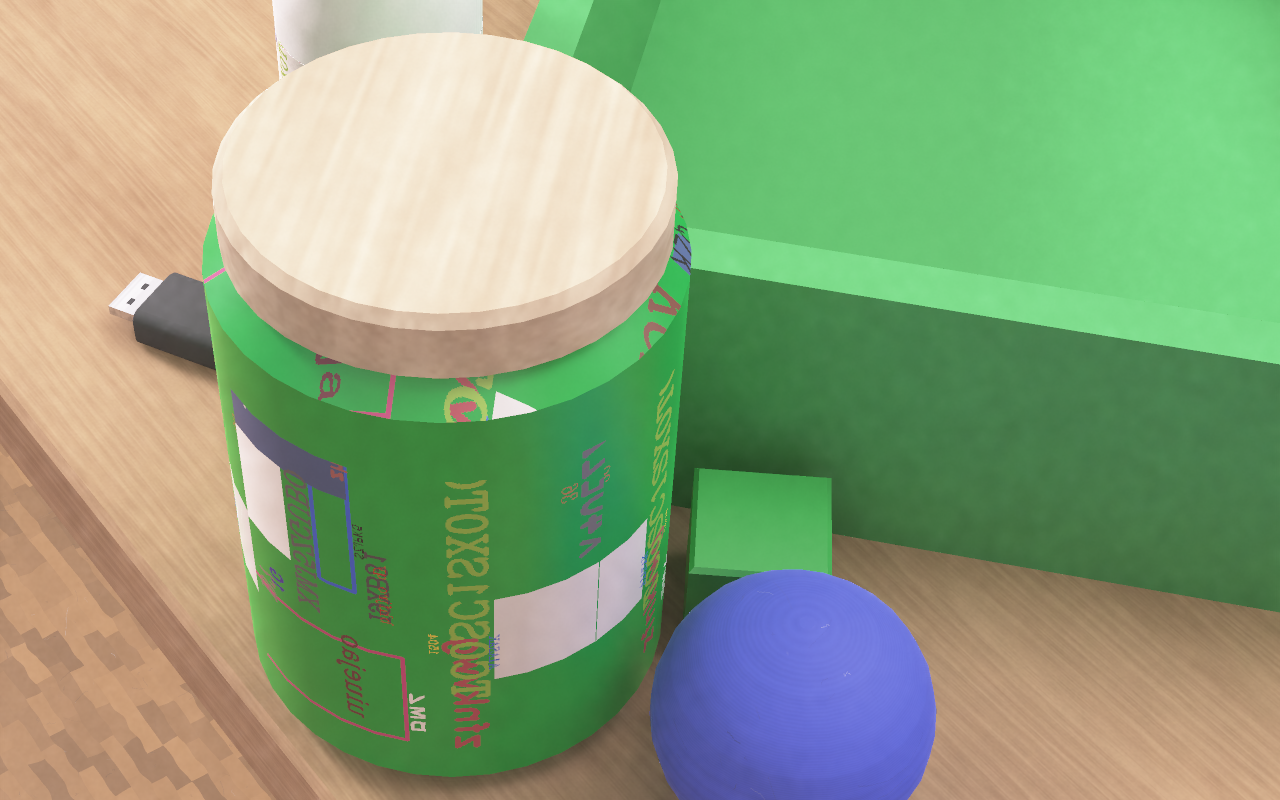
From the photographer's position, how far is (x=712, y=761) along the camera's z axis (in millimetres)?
384

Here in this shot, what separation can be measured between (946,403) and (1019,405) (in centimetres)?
1.6

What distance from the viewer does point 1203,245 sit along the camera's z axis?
0.55 meters

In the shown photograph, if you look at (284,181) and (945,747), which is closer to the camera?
(284,181)

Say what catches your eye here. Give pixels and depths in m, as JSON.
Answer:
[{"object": "jar", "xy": [450, 393], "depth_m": 0.344}]

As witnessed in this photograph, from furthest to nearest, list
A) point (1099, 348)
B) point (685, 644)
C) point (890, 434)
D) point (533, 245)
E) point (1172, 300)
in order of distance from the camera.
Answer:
point (1172, 300), point (890, 434), point (1099, 348), point (685, 644), point (533, 245)

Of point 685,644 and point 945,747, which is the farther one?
point 945,747

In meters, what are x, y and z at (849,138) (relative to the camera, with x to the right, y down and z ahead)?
(0.059, -0.074, 0.578)

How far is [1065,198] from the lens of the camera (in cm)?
56.4

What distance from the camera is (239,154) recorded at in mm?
360

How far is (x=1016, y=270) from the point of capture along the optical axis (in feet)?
1.78

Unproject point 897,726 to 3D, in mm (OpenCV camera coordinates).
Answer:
(49, 62, 385)

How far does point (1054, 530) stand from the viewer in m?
0.46

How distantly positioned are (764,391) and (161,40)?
24.9 cm

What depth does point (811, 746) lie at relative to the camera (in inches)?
14.90

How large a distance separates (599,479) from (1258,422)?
0.15m

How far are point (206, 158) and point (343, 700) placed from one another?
0.21m

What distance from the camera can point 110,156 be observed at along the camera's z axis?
56.3cm
